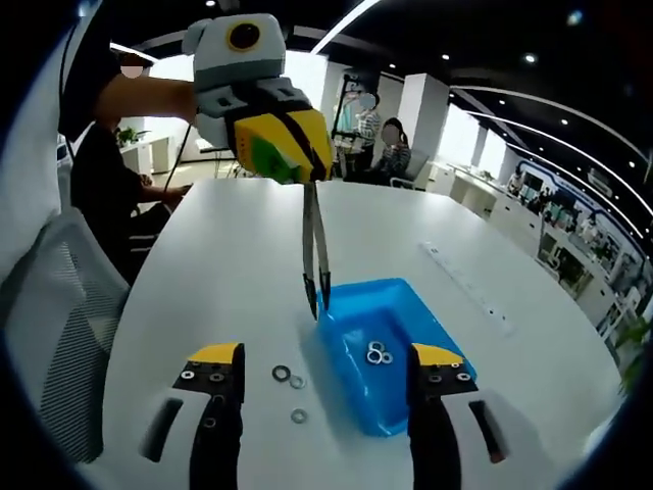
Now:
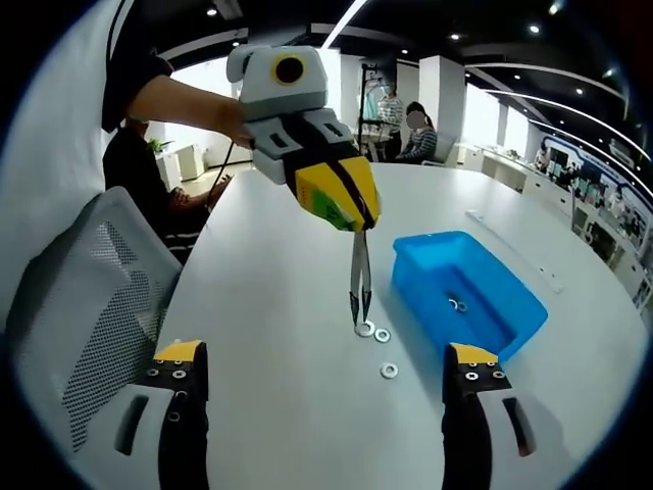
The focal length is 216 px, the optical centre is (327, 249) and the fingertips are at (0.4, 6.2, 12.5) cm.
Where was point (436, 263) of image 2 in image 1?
[366, 309]
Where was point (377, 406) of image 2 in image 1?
[286, 451]
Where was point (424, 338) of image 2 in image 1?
[339, 388]
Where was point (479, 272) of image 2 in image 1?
[410, 320]
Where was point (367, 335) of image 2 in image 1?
[283, 379]
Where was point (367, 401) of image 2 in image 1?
[277, 441]
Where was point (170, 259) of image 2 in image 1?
[119, 281]
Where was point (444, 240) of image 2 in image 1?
[375, 289]
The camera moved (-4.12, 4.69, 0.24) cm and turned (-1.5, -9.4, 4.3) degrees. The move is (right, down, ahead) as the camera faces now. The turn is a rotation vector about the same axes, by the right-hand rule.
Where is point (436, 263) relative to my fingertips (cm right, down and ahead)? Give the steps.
Match in image 1: (366, 309)
Lens distortion: small
Corrected for the turn = (366, 309) rotated by (1.5, 9.4, -4.3) degrees = (408, 301)
Parallax in y = 301 - 263 = 38 px
Pixels from centre = 301 - 249 = 52 px
Depth = (focal length * move down - pixels from centre * move ahead) / parallax = (216 * 4.69 - 52 * 0.24) / 38 = (1013.04 - 12.48) / 38 = 1000.56 / 38 = 26.3 cm
Right of the camera ~ 14.5 cm
Down from the camera ~ 1.9 cm
From the fingertips = (right, down, depth) - fingertips = (14.5, 1.9, 26.3) - (0.4, 6.2, 12.5) = (14.1, -4.3, 13.8) cm
Between the fingers? no
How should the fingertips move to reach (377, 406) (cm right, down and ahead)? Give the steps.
Match in image 1: (286, 451)
Lens distortion: too large to triangulate
Estimated depth ~ 13.1 cm
Right of the camera ~ 3.8 cm
Down from the camera ~ 12.1 cm
From the fingertips = (right, down, depth) - fingertips = (3.8, 12.1, 13.1) - (0.4, 6.2, 12.5) = (3.4, 5.9, 0.6) cm
Between the fingers? no
